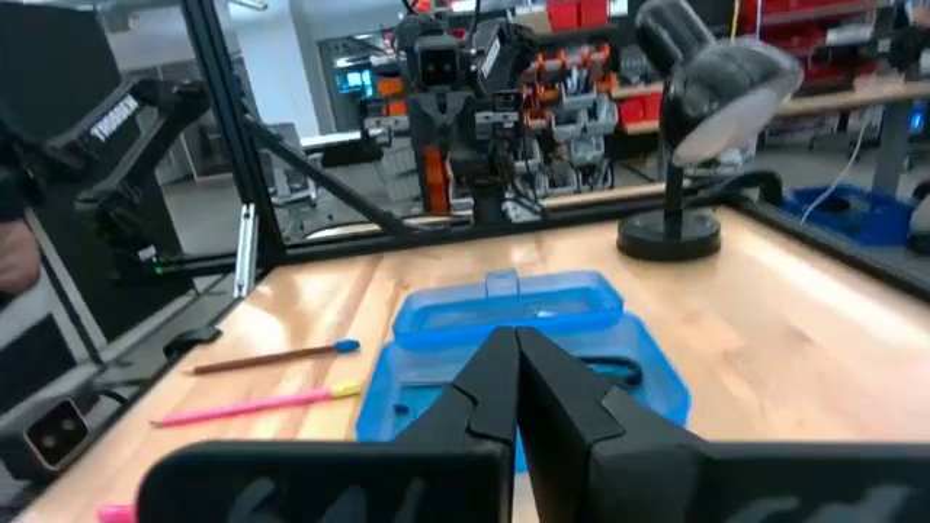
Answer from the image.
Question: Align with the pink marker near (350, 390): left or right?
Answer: left

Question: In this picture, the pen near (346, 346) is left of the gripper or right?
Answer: left

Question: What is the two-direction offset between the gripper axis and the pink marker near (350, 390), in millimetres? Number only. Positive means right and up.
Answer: -111, -188

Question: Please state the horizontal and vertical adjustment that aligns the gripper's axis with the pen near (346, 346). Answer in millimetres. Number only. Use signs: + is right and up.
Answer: -131, -185

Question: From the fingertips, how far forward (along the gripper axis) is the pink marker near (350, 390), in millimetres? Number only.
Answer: 244

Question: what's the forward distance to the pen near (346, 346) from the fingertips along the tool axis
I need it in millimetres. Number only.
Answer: 313

